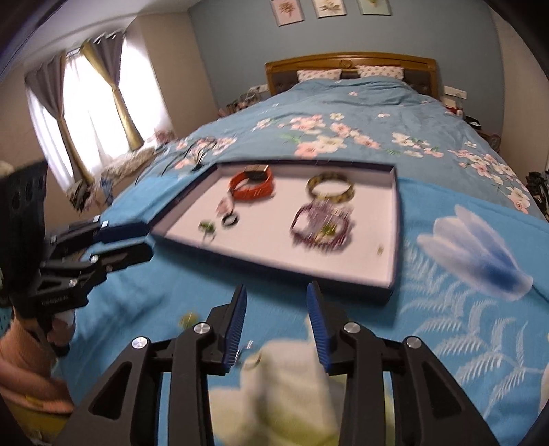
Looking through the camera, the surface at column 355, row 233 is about 0.205 m away.
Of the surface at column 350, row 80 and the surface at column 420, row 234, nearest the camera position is the surface at column 420, row 234.
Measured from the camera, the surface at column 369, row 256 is 0.181 m away.
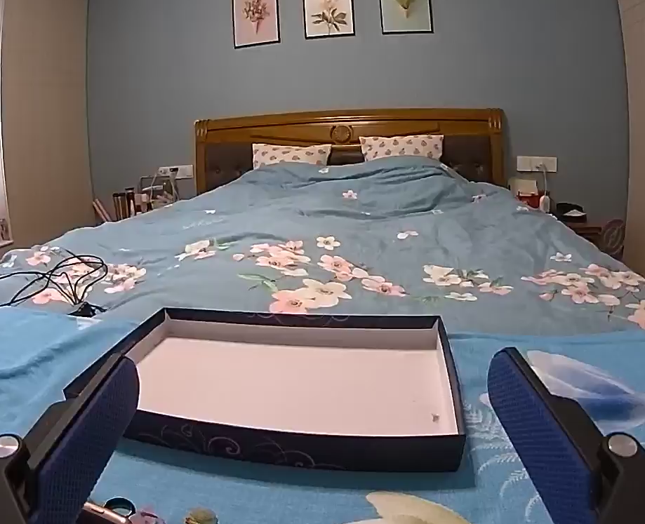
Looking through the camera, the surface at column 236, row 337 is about 0.445 m away.
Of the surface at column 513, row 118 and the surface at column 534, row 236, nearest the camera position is the surface at column 534, row 236.
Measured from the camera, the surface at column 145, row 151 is 2.664 m away.
